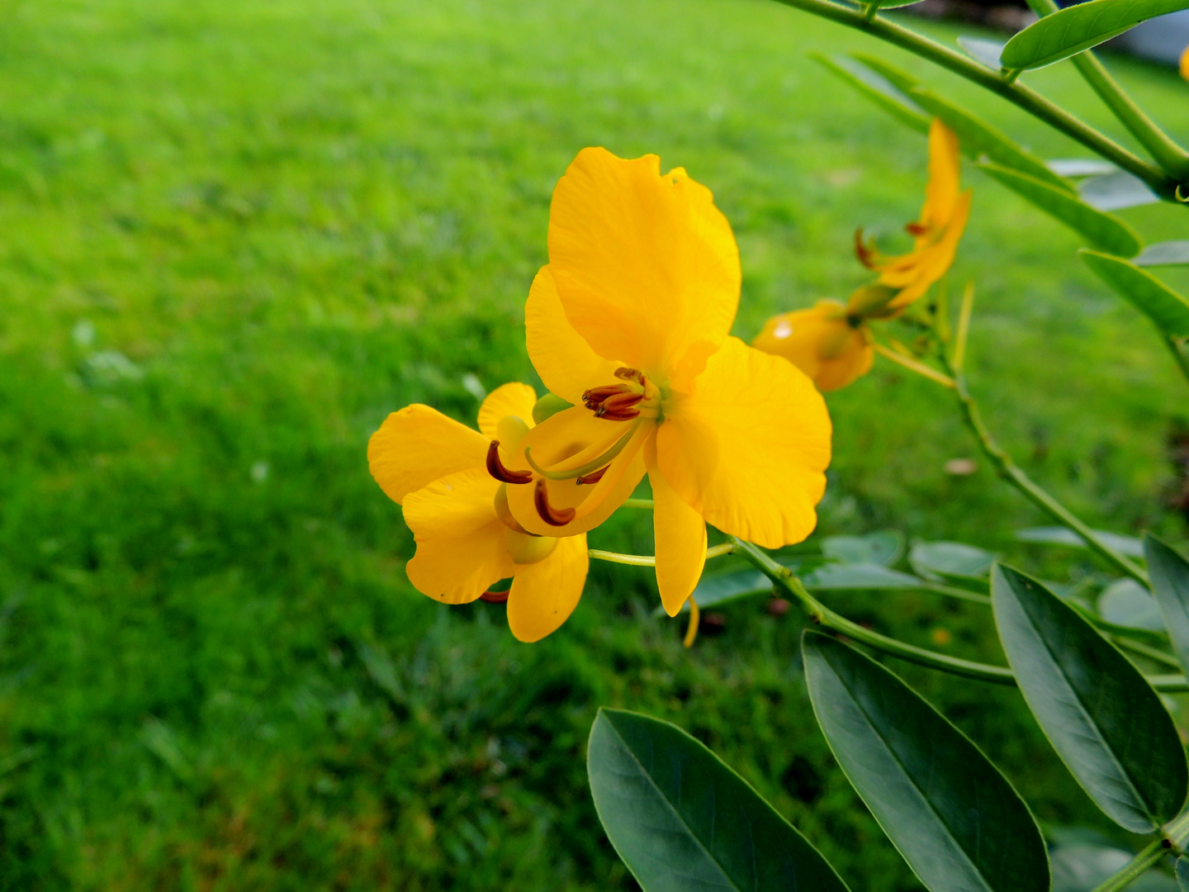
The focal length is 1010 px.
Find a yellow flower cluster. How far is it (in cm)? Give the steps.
Location: (613, 410)
Endpoints: (464, 602), (735, 245)
Size in pixels = sqrt((735 - 464)**2 + (602 - 245)**2) = 448 px
Real size ~ 4.5 cm
Distance = focal length * real size / size in pixels = 1010 * 4.5 / 448 = 10.1 cm
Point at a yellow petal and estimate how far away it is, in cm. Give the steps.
Location: (642, 263)
Endpoints: (585, 149), (697, 372)
Size in pixels = sqrt((697 - 585)**2 + (372 - 149)**2) = 250 px
Real size ~ 2.4 cm
Distance = focal length * real size / size in pixels = 1010 * 2.4 / 250 = 9.7 cm
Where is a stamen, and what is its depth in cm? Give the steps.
Location: (589, 464)
Endpoints: (539, 473), (639, 426)
Size in pixels = sqrt((639 - 539)**2 + (473 - 426)**2) = 110 px
Real size ~ 1.1 cm
Distance = focal length * real size / size in pixels = 1010 * 1.1 / 110 = 10.1 cm
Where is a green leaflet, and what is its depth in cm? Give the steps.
Location: (967, 126)
Endpoints: (853, 54), (1074, 193)
Size in pixels = sqrt((1074 - 853)**2 + (193 - 54)**2) = 261 px
Real size ~ 3.8 cm
Distance = focal length * real size / size in pixels = 1010 * 3.8 / 261 = 14.7 cm
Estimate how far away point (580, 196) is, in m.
0.096
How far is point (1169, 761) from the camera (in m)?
0.122
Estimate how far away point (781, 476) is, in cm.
9.6
